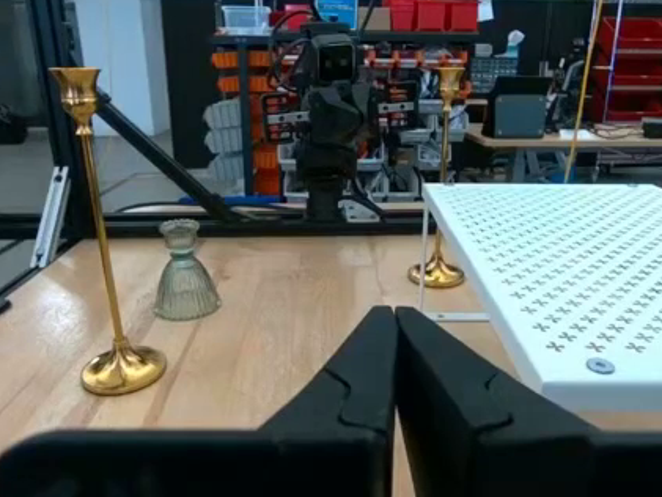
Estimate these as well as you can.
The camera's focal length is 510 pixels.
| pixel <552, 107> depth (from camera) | 90.3 inches |
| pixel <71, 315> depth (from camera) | 20.8 inches |
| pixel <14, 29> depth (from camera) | 165.0 inches |
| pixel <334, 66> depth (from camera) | 23.0 inches |
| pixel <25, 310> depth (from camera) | 21.1 inches |
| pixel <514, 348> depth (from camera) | 8.4 inches |
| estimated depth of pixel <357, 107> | 22.1 inches |
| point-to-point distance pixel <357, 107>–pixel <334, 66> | 2.5 inches |
